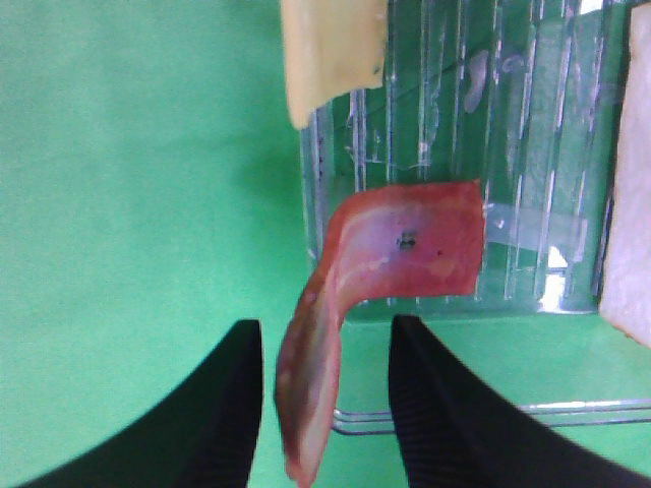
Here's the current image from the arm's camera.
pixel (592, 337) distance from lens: 20.1 cm
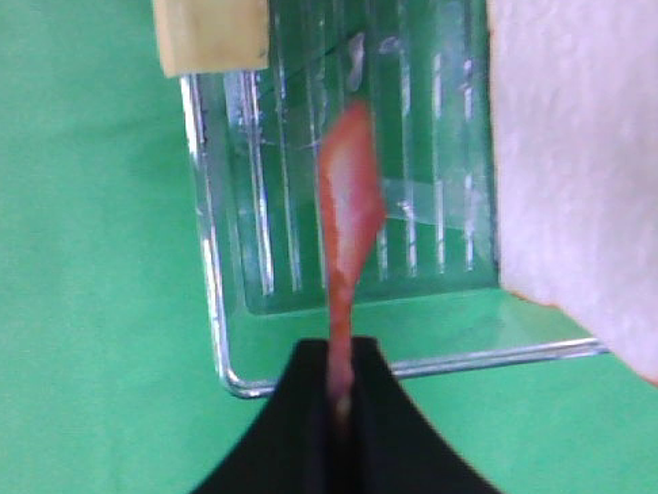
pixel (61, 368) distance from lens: 25.2 cm
